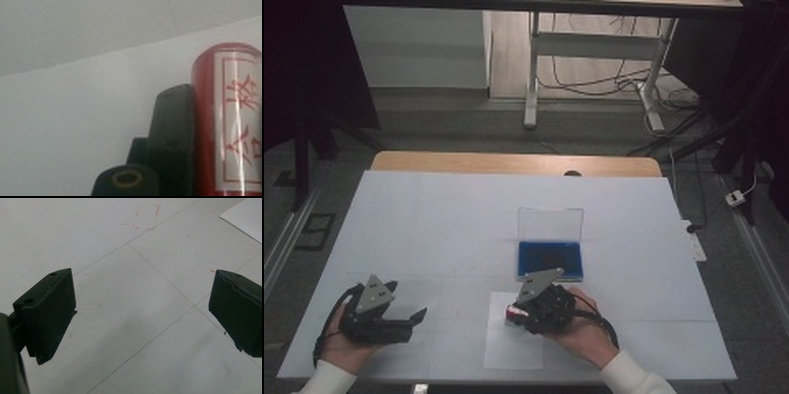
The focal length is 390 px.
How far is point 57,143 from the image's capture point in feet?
0.469

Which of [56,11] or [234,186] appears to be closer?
[234,186]

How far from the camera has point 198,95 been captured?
0.318 feet

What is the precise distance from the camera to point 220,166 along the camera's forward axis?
0.085 m

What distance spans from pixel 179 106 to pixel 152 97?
50mm

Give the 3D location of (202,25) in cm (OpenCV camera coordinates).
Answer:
(2.9, -2.9, 15.6)

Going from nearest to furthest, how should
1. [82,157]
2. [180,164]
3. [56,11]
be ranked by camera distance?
[180,164] < [82,157] < [56,11]

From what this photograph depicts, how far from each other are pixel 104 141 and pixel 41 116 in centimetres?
2.5

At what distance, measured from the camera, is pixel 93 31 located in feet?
0.530

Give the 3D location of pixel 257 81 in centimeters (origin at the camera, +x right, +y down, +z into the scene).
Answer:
(3.1, -0.4, 9.3)

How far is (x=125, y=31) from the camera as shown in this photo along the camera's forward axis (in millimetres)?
159

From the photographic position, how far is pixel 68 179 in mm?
138

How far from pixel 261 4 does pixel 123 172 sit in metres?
0.112

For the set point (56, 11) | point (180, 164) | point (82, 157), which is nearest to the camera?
point (180, 164)

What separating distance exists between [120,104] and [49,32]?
45 mm

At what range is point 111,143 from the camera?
140 mm

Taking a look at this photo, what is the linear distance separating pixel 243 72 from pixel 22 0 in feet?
0.369

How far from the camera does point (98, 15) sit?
0.539 feet

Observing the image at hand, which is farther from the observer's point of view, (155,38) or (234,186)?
(155,38)

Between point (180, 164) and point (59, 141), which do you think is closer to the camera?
point (180, 164)

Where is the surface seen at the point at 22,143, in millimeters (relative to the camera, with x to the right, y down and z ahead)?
(-38, 16, 145)

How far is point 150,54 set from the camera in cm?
15.2

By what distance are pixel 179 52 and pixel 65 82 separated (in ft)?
0.147
